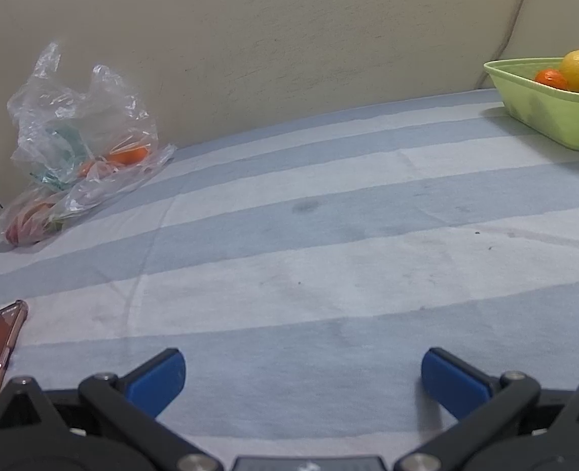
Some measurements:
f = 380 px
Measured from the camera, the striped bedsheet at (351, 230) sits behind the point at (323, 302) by 4.4 cm.
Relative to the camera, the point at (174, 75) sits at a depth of 46.3 cm.
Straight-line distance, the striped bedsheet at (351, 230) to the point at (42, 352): 23.9 cm.
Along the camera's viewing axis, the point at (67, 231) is 39.2 cm out.
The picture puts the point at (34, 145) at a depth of 39.8 cm.
